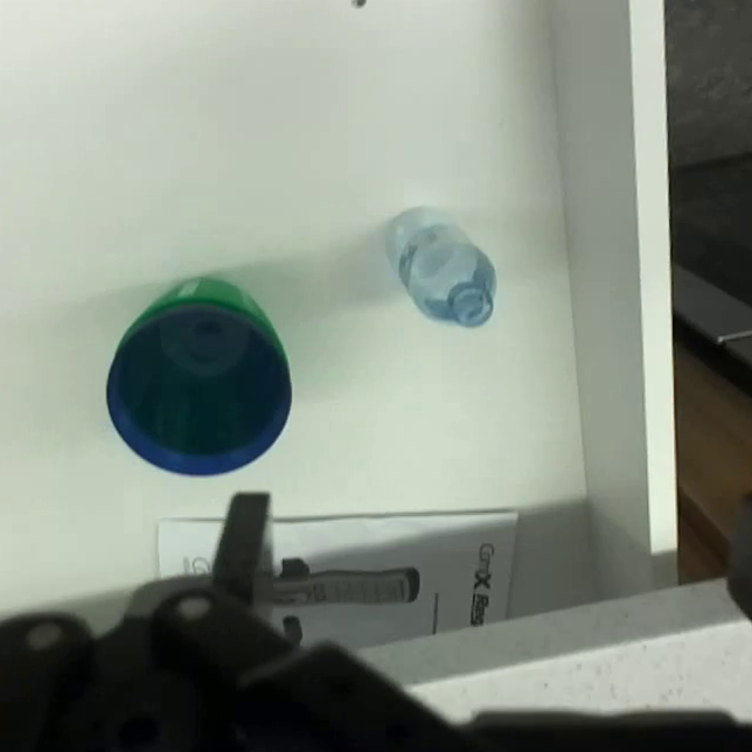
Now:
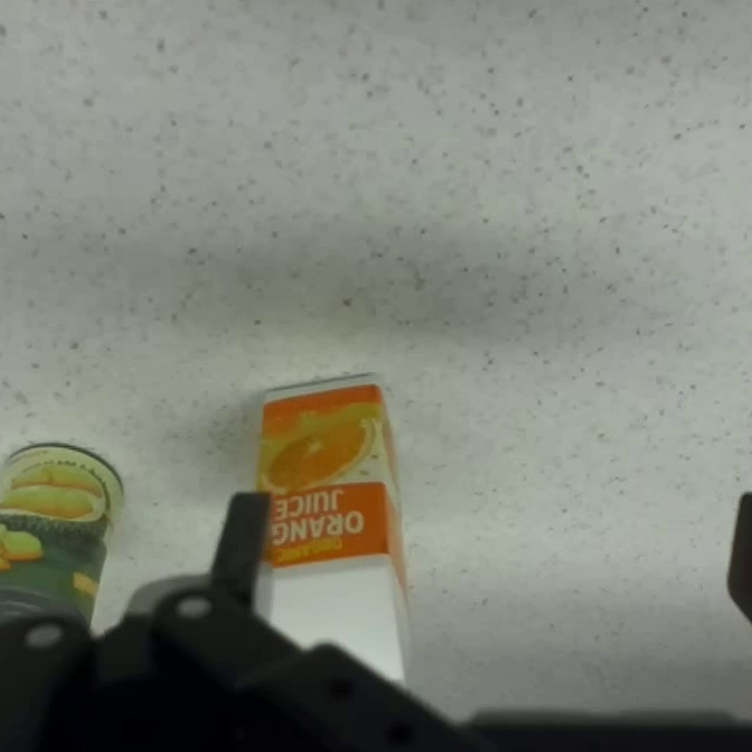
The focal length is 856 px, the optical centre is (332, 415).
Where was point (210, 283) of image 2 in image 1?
out of view
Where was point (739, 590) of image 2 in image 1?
on the gripper
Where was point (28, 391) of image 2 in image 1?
out of view
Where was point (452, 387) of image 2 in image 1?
out of view
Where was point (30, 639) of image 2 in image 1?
on the gripper
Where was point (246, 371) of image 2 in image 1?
out of view
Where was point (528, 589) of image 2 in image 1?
out of view
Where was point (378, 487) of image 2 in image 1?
out of view
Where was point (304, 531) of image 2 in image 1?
out of view
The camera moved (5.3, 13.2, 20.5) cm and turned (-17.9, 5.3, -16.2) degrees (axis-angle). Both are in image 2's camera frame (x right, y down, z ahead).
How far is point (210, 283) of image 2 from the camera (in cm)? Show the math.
Same point in image 1: out of view, so can't triangulate
Depth ≈ 25.4 cm
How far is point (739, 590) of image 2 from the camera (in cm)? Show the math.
Same point in image 1: it moves with the camera, so can't triangulate
Depth ≈ 15.6 cm
